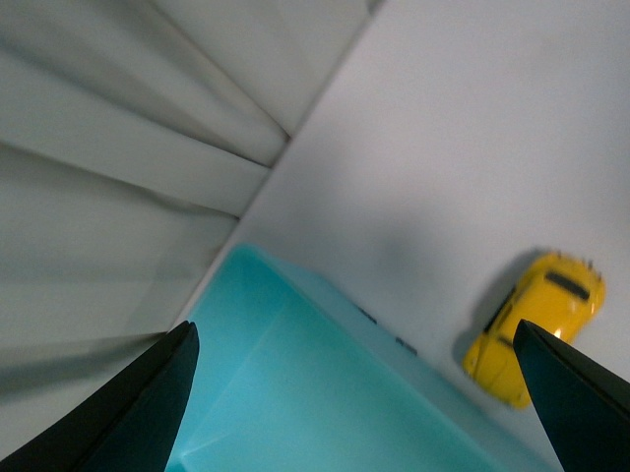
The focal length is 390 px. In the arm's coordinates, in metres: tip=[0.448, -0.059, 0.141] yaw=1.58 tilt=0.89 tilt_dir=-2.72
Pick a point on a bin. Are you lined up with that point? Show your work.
Bin: at (315, 393)
Spot straight below the gripper: (450, 342)
Error right in the picture ≈ -0.108 m
Error up in the picture ≈ -0.041 m
Picture right, in the arm's axes = (cos(yaw), sin(yaw)) = (cos(1.58), sin(1.58)) = (-0.009, 1.000)
Picture up, in the arm's axes = (-sin(yaw), cos(yaw)) = (-1.000, -0.009)
Move = error right × picture right + error up × picture up = -0.108 × (-0.009, 1.000) + (-0.041) × (-1.000, -0.009) = (0.042, -0.108) m
Goal = tip + move = (0.448, -0.059) + (0.042, -0.108) = (0.490, -0.167) m
Length of the move = √(0.042² + (-0.108)²) = 0.116 m
Lined up (within 0.02 m)? 0.116 ≥ 0.02, so no
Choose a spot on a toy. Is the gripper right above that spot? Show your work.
Toy: at (551, 300)
Spot straight below the gripper: (450, 342)
Error right in the picture ≈ 0.065 m
Error up in the picture ≈ 0.024 m
Picture right, in the arm's axes = (cos(yaw), sin(yaw)) = (cos(1.58), sin(1.58)) = (-0.009, 1.000)
Picture up, in the arm's axes = (-sin(yaw), cos(yaw)) = (-1.000, -0.009)
Move = error right × picture right + error up × picture up = 0.065 × (-0.009, 1.000) + 0.024 × (-1.000, -0.009) = (-0.025, 0.065) m
Goal = tip + move = (0.448, -0.059) + (-0.025, 0.065) = (0.423, 0.006) m
Length of the move = √((-0.025)² + 0.065²) = 0.070 m
Lined up (within 0.02 m)? 0.070 ≥ 0.02, so no
